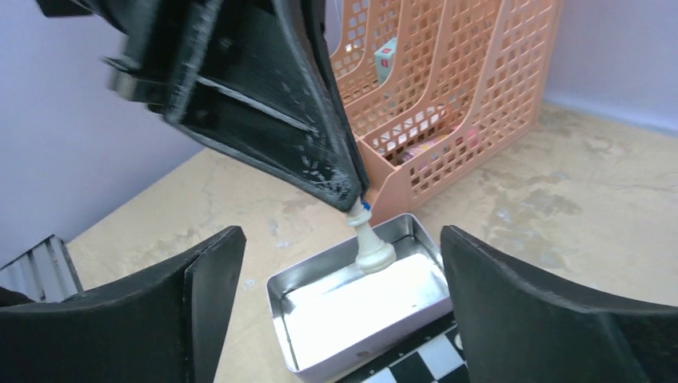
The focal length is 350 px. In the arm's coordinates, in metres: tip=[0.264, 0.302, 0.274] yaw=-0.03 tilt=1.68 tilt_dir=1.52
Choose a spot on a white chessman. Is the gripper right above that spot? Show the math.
White chessman: at (369, 243)
Going straight down, the gripper lands: below the image
Gap right in the image ~ 0.009 m
Gap up in the image ~ 0.003 m
Image right, in the arm's axes = (cos(yaw), sin(yaw)) = (cos(-0.03), sin(-0.03)) = (1.000, -0.030)
Image up, in the arm's axes = (-sin(yaw), cos(yaw)) = (0.030, 1.000)
Move = gap right * image right + gap up * image up = 0.009 * (1.000, -0.030) + 0.003 * (0.030, 1.000) = (0.009, 0.003) m
Target = tip + move = (0.264, 0.302) + (0.009, 0.003) = (0.273, 0.305) m
Distance to move = sqrt(0.009**2 + 0.003**2) = 0.009 m
Lined up (within 0.02 m)? 0.009 < 0.02, so yes
